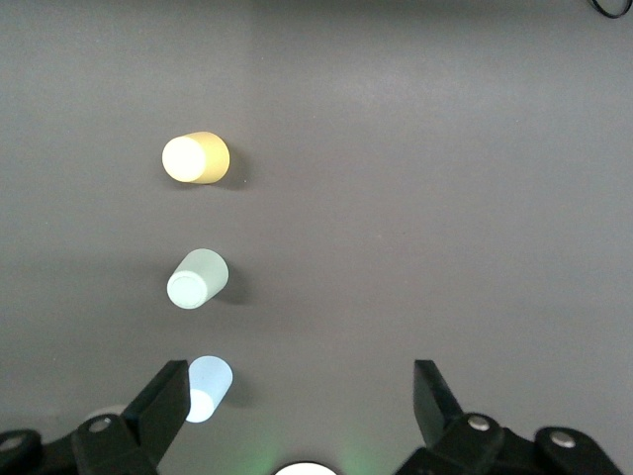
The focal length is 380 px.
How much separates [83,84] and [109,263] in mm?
265

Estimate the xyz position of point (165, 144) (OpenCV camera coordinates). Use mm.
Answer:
(-224, -138, 558)

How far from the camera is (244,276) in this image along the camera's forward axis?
604 mm

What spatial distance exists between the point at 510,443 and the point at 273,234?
1.656 feet

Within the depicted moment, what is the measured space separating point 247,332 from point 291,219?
0.666 ft

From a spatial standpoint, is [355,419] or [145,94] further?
[355,419]

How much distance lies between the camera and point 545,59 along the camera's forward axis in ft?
1.737

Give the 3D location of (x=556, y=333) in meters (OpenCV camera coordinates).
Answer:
(0.391, 0.157, 0.626)

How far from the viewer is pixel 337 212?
58.0cm

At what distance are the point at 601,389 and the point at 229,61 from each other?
0.800 meters

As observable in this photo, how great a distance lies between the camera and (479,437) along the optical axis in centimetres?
9.8

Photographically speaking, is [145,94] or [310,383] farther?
[310,383]

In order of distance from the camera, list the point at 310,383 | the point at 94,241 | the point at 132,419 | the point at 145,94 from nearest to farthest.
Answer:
the point at 132,419 < the point at 145,94 < the point at 94,241 < the point at 310,383

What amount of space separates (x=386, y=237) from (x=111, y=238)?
1.396 feet

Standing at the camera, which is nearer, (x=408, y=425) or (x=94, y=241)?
(x=94, y=241)

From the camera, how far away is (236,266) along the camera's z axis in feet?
1.971

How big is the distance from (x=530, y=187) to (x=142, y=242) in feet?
1.959

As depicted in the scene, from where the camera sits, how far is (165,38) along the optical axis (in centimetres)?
52.3

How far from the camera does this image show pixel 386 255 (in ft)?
1.952

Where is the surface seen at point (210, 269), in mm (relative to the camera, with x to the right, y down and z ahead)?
(-156, 44, 550)

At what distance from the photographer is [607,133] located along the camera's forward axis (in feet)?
1.811

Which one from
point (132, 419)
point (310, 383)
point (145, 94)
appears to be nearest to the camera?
point (132, 419)

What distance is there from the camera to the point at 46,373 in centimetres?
64.3
